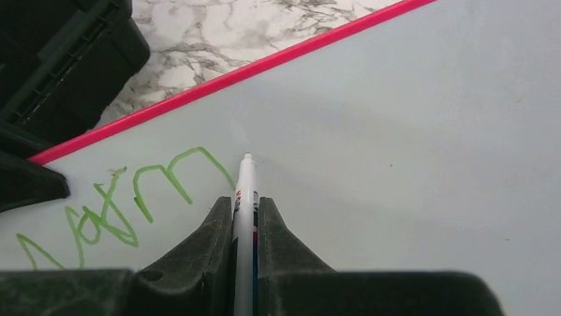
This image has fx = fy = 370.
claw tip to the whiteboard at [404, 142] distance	11.2cm.
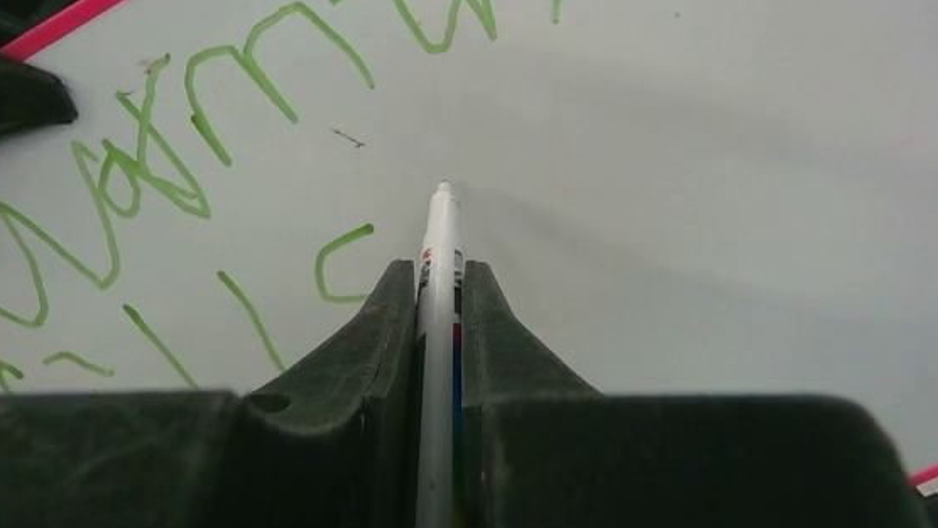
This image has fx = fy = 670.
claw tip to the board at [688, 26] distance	10.4cm.
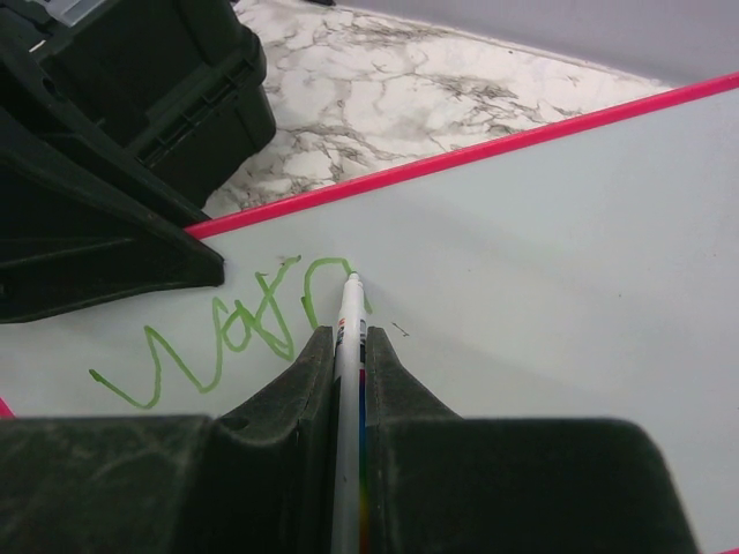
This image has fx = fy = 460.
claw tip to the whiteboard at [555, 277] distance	10.3cm.
